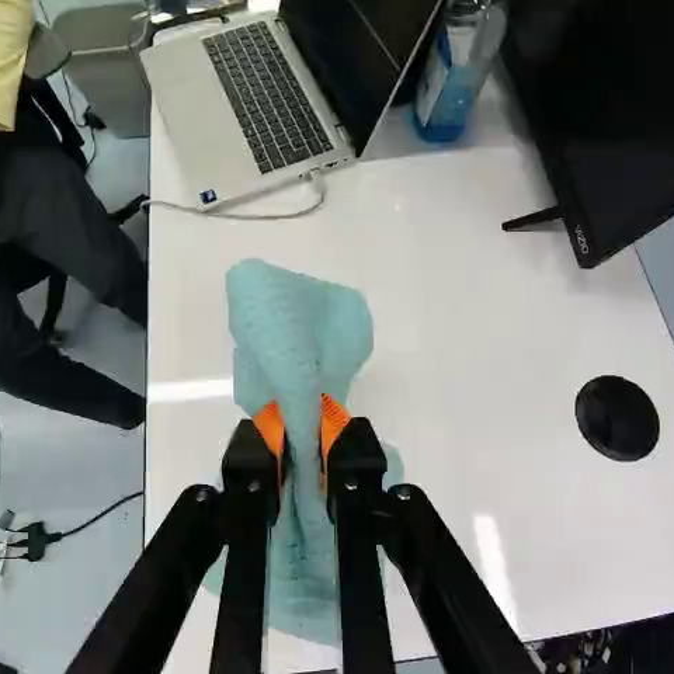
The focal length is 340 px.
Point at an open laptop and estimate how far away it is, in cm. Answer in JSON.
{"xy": [266, 100], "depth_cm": 46.8}
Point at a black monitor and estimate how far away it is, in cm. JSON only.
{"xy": [617, 121], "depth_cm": 29.8}
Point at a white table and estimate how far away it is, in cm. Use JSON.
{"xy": [490, 325], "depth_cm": 38.3}
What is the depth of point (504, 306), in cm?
38.9
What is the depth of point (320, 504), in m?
0.146
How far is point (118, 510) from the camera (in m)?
1.067
